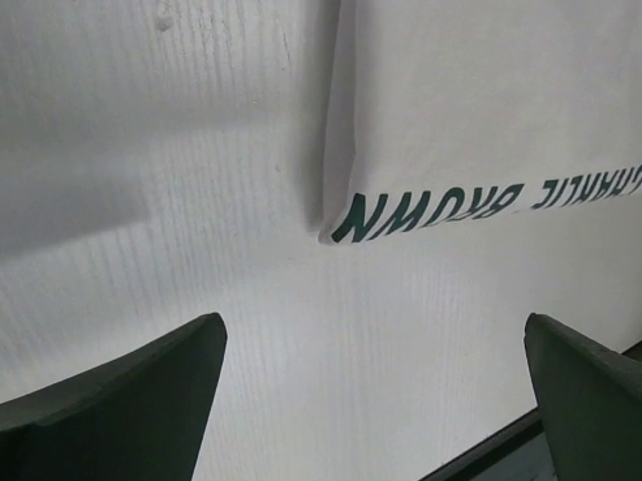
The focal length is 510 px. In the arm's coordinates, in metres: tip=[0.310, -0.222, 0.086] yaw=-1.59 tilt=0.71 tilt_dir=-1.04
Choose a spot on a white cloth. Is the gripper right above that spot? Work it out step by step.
White cloth: at (509, 78)
Spot straight below the gripper: (264, 236)
Gap right in the image ≈ 0.099 m
Gap up in the image ≈ 0.052 m
Image right, in the arm's axes = (cos(yaw), sin(yaw)) = (cos(-1.59), sin(-1.59)) = (-0.019, -1.000)
Image up, in the arm's axes = (-sin(yaw), cos(yaw)) = (1.000, -0.019)
Move = gap right * image right + gap up * image up = 0.099 * (-0.019, -1.000) + 0.052 * (1.000, -0.019) = (0.050, -0.100) m
Target = tip + move = (0.310, -0.222) + (0.050, -0.100) = (0.360, -0.322) m
Distance to move = sqrt(0.050^2 + (-0.100)^2) = 0.112 m
Lined up (within 0.02 m)? 0.112 >= 0.02, so no
